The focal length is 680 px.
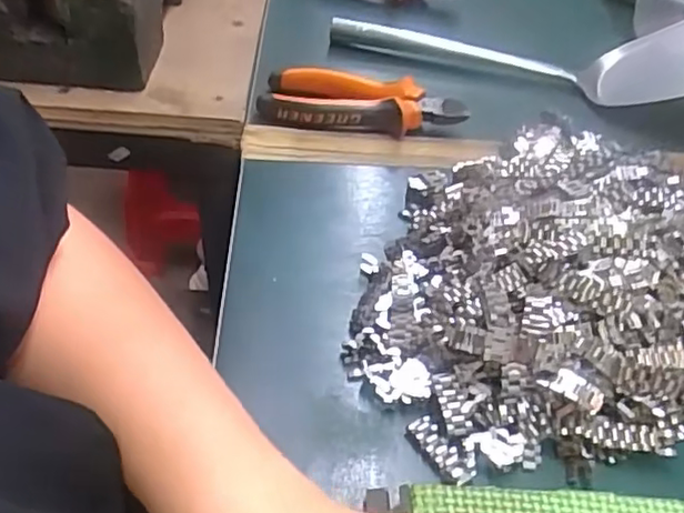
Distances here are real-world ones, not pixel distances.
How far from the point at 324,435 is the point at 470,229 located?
0.504ft

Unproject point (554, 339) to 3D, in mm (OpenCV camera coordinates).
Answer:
(105, 41, 339)

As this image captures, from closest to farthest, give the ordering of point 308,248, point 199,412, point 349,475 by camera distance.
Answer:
point 199,412 < point 349,475 < point 308,248

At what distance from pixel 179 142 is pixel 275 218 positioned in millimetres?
150

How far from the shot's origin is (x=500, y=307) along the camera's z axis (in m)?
0.342

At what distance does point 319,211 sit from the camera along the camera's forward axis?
17.66 inches

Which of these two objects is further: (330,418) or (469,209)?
(469,209)

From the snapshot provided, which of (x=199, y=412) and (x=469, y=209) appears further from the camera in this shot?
(x=469, y=209)

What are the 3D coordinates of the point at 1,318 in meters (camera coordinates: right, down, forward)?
(-0.124, 0.023, 0.243)

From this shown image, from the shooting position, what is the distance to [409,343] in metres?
0.359

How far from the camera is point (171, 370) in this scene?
27.2 cm

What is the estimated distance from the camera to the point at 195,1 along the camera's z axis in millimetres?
689

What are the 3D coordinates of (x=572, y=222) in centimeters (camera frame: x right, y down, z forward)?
(13.2, -1.9, 39.6)

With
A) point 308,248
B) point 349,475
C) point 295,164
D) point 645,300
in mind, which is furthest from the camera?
point 295,164

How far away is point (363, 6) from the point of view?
672 millimetres

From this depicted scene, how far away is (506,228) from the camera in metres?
0.409

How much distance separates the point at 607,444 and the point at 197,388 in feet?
0.664

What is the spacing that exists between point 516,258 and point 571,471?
4.52 inches

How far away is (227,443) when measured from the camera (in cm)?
25.0

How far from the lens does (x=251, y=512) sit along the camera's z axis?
0.230 metres

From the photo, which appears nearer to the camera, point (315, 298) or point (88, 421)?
point (88, 421)

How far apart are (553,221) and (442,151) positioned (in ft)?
0.404

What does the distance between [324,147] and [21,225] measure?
0.881 ft
